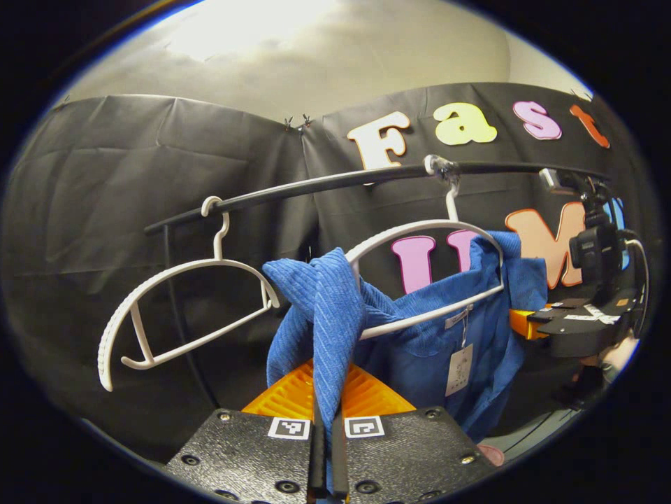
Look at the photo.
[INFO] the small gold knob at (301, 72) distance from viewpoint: Small gold knob not found
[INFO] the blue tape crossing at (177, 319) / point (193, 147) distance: No blue tape crossing in this image
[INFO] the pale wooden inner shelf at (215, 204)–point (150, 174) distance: No pale wooden inner shelf in this image
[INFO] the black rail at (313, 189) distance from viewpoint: 9.4 inches
